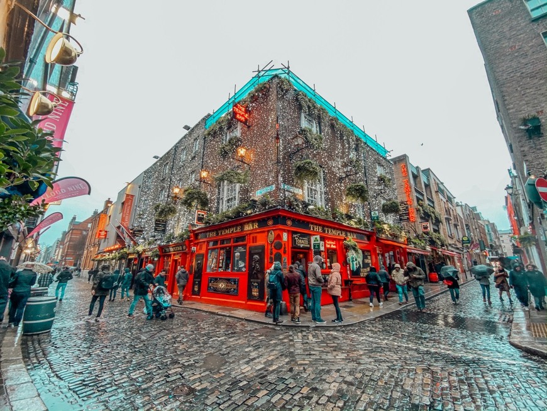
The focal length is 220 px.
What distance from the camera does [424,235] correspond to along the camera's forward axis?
23531mm

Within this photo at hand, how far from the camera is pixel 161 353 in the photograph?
4.85m

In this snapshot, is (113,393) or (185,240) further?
(185,240)

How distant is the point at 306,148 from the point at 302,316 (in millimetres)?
9133

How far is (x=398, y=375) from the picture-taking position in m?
3.74

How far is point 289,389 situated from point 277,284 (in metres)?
4.35

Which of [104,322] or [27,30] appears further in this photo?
[104,322]

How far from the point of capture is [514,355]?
14.9 feet

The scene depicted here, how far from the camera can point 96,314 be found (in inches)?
357

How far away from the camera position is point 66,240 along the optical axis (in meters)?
66.9

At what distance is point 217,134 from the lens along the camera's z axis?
669 inches

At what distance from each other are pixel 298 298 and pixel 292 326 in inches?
34.6

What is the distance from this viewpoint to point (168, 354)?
4812 millimetres

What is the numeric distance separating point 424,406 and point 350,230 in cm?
1103

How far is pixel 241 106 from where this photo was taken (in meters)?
13.8

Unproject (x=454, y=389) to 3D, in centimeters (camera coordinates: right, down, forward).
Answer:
(274, 277, 330)

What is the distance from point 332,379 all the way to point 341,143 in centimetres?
1574

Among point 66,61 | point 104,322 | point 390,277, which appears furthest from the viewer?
point 390,277

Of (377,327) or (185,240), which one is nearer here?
(377,327)

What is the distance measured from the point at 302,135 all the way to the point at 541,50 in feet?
39.8

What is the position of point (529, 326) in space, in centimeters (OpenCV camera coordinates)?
(719, 341, 614)

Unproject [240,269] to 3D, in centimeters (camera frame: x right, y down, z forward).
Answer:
(-166, 323, 1098)

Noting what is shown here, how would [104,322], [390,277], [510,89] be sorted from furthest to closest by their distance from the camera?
[390,277] → [510,89] → [104,322]
